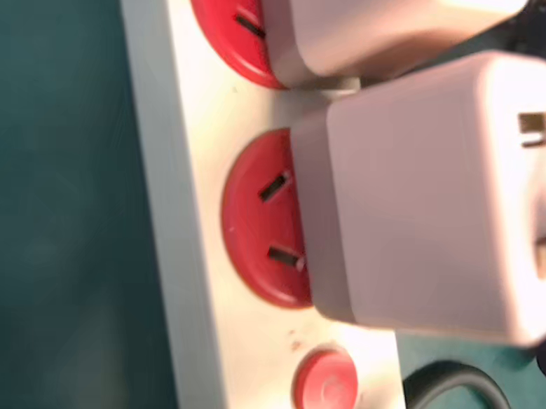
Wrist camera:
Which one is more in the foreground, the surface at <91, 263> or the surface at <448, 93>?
the surface at <448, 93>
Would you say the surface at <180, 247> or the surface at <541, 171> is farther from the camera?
the surface at <180, 247>
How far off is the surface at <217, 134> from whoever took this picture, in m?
approximately 0.095 meters
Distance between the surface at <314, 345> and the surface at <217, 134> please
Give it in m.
approximately 0.047 meters
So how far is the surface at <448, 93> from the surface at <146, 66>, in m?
approximately 0.065 meters
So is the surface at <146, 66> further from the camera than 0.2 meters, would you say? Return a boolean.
false
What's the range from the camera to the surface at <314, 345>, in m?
approximately 0.104 meters
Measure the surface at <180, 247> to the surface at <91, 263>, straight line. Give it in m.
approximately 0.019 meters
